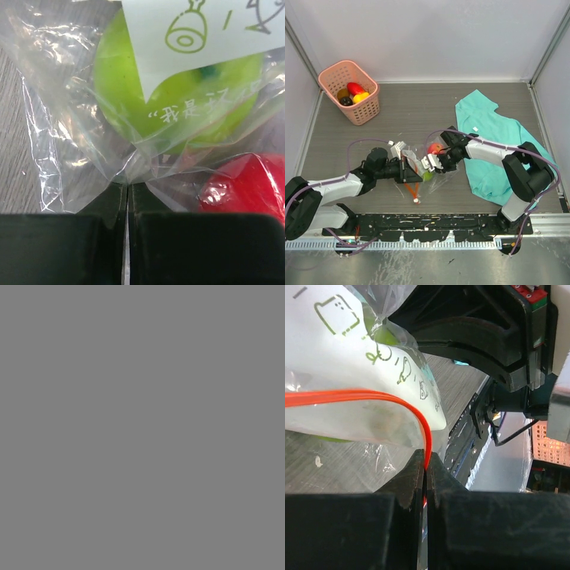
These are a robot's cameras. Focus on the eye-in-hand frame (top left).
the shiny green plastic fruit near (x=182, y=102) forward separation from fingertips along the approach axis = 7 millimeters.
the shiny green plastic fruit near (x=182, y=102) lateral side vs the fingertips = Right.
